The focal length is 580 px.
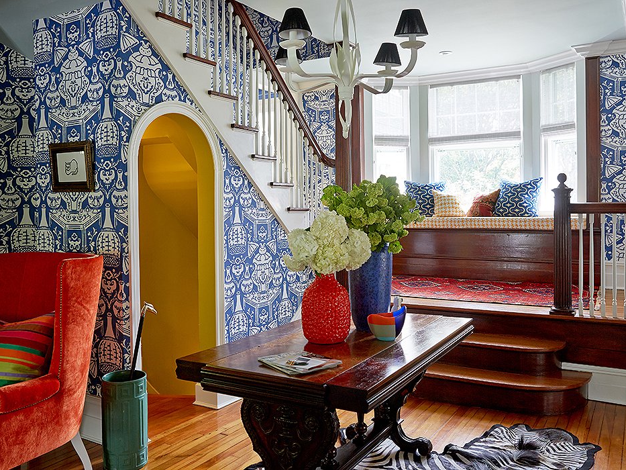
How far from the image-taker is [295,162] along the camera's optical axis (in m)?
4.86

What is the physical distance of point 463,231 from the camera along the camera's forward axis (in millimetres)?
6327

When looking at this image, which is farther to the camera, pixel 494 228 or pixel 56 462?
pixel 494 228

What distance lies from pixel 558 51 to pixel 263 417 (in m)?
5.83

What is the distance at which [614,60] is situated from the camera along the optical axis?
595 centimetres

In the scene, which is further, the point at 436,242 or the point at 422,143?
the point at 422,143

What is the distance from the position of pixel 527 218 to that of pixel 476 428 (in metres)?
3.14

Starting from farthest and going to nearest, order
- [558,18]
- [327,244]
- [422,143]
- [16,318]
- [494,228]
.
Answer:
[422,143] > [494,228] > [558,18] > [16,318] > [327,244]

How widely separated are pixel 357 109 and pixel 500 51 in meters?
1.67

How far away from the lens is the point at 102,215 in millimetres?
3354

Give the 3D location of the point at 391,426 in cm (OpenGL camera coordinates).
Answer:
(40, -98, -298)

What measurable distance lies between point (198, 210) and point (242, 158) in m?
0.50

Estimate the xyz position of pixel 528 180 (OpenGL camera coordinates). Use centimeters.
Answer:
(257, 64, -695)

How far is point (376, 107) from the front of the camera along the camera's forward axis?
7.69 metres

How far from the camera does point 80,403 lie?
9.30 feet

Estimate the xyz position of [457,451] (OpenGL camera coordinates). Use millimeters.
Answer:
(754, -1131, -3043)

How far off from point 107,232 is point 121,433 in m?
1.14

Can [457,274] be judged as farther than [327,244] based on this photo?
Yes

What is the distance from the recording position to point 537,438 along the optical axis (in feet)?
10.7

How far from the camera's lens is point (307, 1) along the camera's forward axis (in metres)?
4.69

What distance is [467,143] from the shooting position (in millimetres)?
7475

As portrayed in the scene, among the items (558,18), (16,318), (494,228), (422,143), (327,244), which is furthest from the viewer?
(422,143)

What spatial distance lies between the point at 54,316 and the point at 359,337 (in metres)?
1.45
